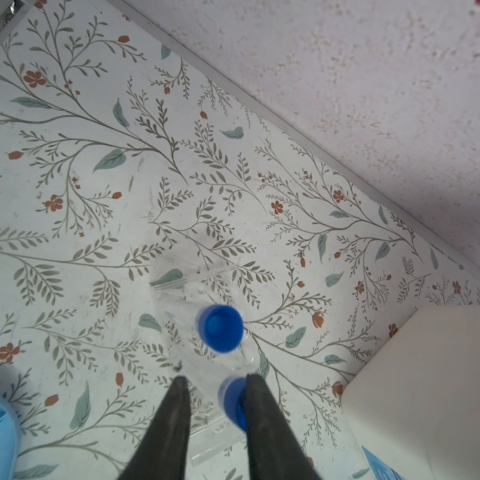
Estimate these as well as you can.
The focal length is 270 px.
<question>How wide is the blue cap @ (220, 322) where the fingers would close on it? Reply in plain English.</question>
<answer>Close to 1.7 cm.</answer>
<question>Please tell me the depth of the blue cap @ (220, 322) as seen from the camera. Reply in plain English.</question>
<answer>9.8 cm from the camera.</answer>
